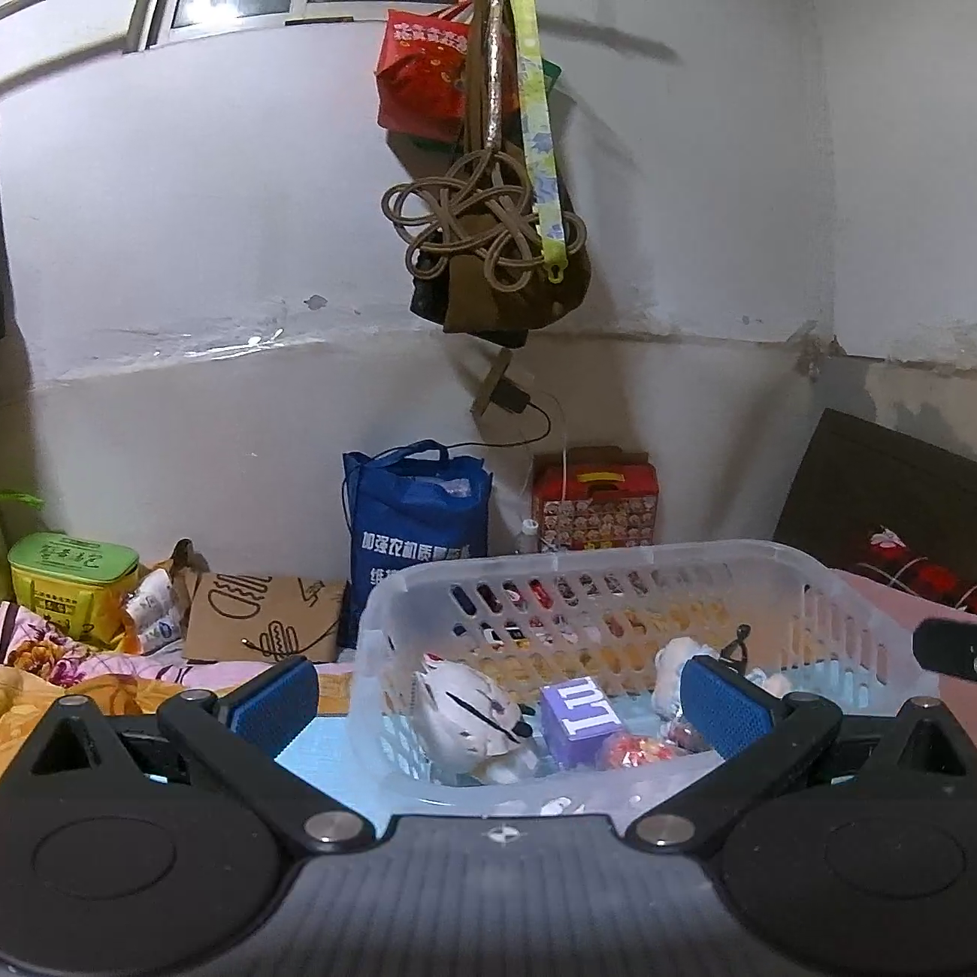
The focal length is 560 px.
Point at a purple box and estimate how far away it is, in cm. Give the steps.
Position in the image: (579, 717)
Edge pixels: (543, 731), (615, 713)
Size in the image = sqrt((615 - 543)**2 + (731 - 713)**2) = 74 px
Actual size ~ 4.4 cm
Distance = focal length * actual size / size in the image = 560 * 4.4 / 74 = 33.3 cm
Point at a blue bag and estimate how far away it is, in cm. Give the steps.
Position in the image: (412, 510)
Edge pixels: (351, 542), (487, 543)
Size in the image = sqrt((487 - 351)**2 + (543 - 542)**2) = 136 px
Actual size ~ 23.2 cm
Distance = focal length * actual size / size in the image = 560 * 23.2 / 136 = 95.5 cm
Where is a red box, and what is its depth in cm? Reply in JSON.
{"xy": [609, 506], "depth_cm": 109.1}
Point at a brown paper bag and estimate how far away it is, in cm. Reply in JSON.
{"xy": [241, 618], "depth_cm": 94.1}
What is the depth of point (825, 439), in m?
1.132
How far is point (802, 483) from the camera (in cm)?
117.5
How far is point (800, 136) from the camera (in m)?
0.909
